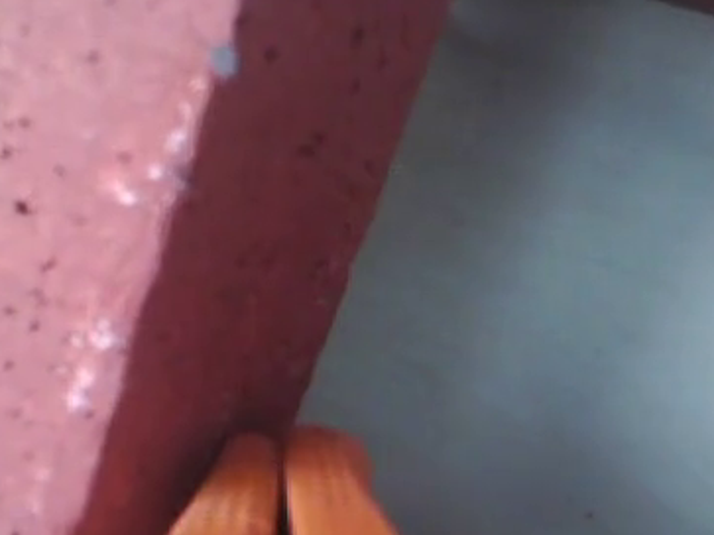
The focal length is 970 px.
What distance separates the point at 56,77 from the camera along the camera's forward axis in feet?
0.307

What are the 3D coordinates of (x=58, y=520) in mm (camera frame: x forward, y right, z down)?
(99, -31, 26)

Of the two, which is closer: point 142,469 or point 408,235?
point 142,469

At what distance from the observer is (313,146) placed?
103 mm

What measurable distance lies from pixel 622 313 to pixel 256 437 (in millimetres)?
81

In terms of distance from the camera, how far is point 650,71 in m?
0.165

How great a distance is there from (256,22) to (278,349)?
0.042 m

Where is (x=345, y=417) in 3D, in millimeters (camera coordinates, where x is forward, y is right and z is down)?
(180, -2, 28)

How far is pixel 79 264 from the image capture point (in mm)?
94

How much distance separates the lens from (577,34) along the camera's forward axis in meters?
0.167

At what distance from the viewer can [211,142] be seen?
0.090 metres

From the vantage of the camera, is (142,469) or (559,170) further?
(559,170)

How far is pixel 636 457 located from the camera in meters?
0.168

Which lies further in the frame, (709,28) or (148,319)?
(709,28)

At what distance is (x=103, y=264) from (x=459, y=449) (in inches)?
3.87

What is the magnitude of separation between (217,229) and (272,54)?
0.060 feet

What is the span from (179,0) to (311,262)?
37 mm

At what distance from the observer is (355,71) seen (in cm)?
10.3

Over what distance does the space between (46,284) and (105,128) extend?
0.057ft

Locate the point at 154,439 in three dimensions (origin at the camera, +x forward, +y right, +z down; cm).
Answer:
(10.2, -2.2, 1.8)

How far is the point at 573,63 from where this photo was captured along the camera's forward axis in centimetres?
16.8
